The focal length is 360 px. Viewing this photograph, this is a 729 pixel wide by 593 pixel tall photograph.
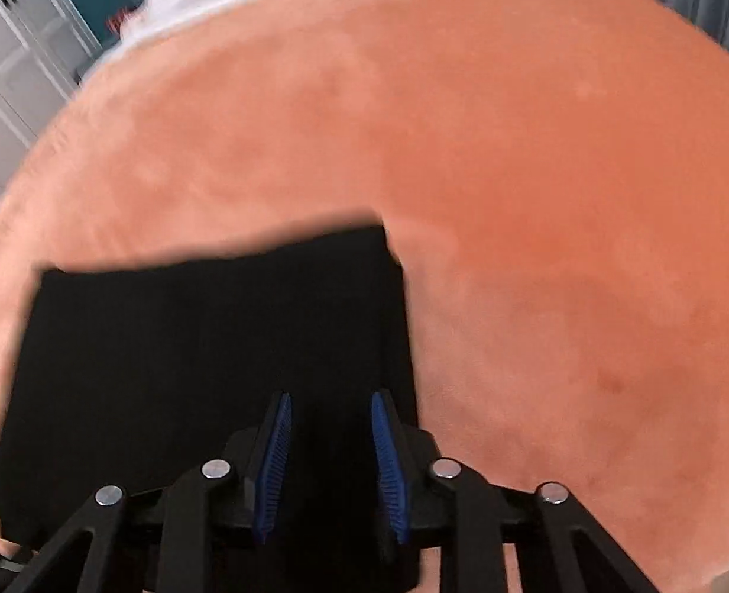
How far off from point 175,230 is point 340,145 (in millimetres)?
155

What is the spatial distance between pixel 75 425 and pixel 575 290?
312 millimetres

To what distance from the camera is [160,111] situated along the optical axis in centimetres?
41.3

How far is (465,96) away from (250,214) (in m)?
0.22

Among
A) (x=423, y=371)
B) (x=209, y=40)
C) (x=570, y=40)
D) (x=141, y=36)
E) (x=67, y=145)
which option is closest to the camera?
(x=423, y=371)

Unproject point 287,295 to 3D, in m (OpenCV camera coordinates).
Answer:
(-0.038, -0.001, 0.175)

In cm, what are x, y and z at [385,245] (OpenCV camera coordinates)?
(1.1, -2.6, 18.5)

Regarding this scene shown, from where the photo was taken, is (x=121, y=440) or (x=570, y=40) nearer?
(x=121, y=440)

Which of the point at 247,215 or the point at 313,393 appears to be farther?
the point at 247,215

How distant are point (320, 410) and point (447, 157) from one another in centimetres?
20.2

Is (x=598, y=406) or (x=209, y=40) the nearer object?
(x=598, y=406)

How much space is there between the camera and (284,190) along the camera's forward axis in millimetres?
268

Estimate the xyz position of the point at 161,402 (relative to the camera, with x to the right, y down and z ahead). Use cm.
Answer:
(-10.4, 5.5, 16.1)

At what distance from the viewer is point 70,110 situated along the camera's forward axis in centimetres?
62.1

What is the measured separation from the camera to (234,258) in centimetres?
19.3

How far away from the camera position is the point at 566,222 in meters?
0.21

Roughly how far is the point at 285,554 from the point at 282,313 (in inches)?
4.37

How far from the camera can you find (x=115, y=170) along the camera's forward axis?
36.0cm

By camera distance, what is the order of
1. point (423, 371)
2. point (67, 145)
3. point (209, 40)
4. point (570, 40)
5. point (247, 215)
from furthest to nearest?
point (209, 40), point (67, 145), point (570, 40), point (247, 215), point (423, 371)

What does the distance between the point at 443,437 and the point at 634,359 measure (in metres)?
0.12

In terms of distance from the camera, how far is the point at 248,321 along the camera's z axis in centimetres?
17.2

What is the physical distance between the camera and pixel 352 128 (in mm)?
290

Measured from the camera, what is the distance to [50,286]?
8.34 inches
